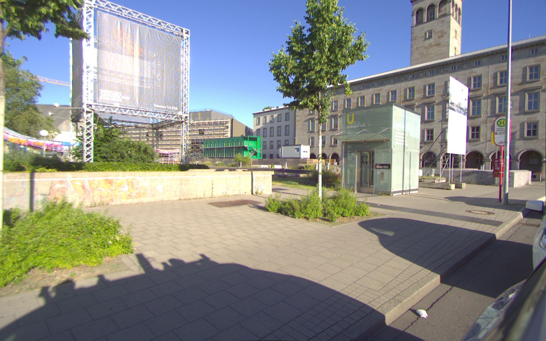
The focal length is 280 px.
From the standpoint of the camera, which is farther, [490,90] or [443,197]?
[490,90]

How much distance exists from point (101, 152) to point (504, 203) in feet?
60.1

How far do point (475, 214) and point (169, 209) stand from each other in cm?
879

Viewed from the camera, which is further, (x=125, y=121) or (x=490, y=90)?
(x=490, y=90)

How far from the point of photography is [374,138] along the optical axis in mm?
13803

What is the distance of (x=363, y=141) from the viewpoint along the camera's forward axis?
14401mm

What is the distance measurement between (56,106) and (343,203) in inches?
546

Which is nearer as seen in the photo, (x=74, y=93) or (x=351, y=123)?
(x=351, y=123)

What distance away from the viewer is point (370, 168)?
15.5 m

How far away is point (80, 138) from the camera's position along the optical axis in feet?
49.1

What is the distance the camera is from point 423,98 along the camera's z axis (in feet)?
177

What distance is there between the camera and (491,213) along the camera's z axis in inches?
336

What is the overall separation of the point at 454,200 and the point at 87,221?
13.1 metres

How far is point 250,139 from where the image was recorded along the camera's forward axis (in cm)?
7799

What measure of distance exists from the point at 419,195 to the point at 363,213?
22.0 feet

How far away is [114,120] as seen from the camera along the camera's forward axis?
1606cm

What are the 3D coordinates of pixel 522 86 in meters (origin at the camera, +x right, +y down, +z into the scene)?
(38.93, -11.96, 43.36)

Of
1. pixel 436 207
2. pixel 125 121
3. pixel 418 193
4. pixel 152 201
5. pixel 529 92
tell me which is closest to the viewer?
pixel 152 201

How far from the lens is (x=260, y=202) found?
30.5 feet

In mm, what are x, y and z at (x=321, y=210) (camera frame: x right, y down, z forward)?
(1353, 1082, 7268)

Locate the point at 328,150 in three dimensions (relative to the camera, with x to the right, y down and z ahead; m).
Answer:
(14.86, -4.04, 70.44)

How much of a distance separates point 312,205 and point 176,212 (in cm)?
347

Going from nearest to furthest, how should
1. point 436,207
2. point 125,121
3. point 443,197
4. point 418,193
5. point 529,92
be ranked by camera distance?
point 436,207 → point 443,197 → point 418,193 → point 125,121 → point 529,92
